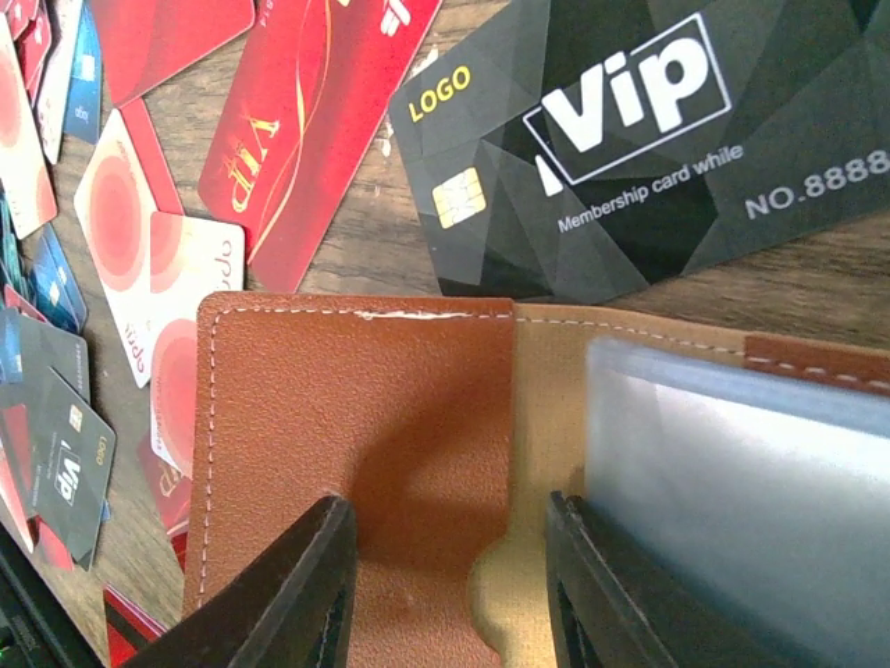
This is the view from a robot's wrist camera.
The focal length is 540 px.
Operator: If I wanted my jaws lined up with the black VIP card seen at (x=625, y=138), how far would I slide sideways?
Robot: 1.1 in to the right
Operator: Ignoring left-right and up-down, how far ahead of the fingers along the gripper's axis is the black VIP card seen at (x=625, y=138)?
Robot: about 0.7 in
